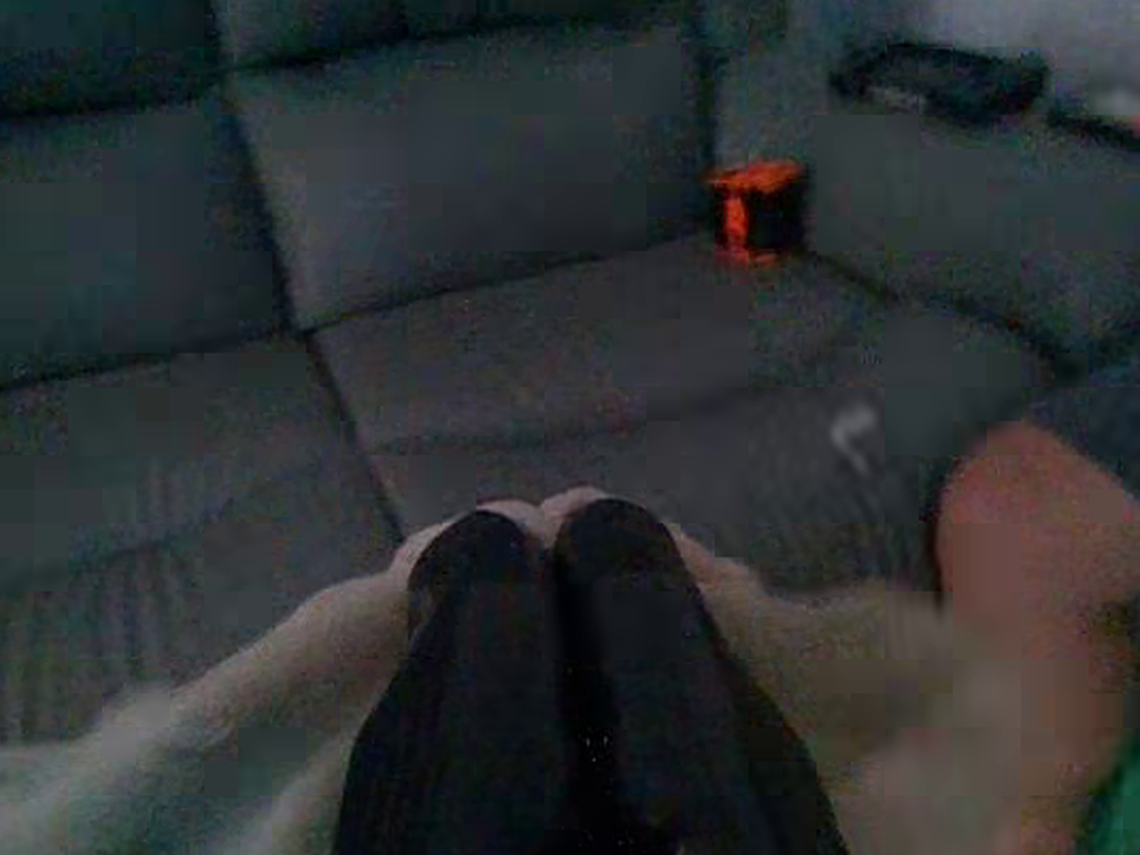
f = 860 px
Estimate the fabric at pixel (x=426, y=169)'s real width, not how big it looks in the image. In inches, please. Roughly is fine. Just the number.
10
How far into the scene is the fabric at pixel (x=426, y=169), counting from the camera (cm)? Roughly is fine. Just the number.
91
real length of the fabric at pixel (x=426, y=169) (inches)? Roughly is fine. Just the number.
20
